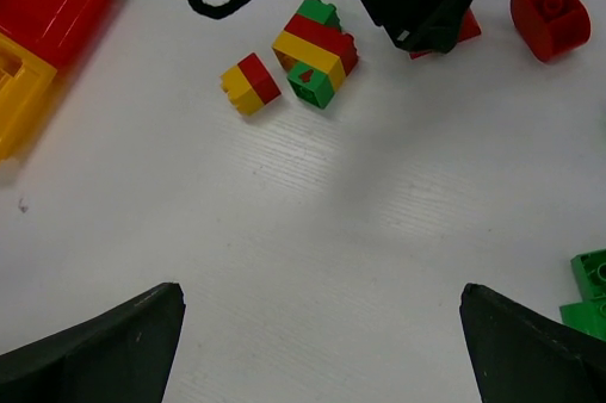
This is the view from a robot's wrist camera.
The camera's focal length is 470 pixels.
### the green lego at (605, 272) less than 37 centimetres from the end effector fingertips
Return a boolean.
True

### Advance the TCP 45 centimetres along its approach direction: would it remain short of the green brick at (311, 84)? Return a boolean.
False

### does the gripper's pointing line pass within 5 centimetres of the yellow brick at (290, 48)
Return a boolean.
False

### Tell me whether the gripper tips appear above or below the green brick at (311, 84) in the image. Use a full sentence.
In the image, the gripper tips are below the green brick at (311, 84).

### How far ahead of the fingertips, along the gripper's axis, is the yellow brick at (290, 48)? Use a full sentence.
The fingertips would come level with the yellow brick at (290, 48) after a forward move of 30.2 centimetres.

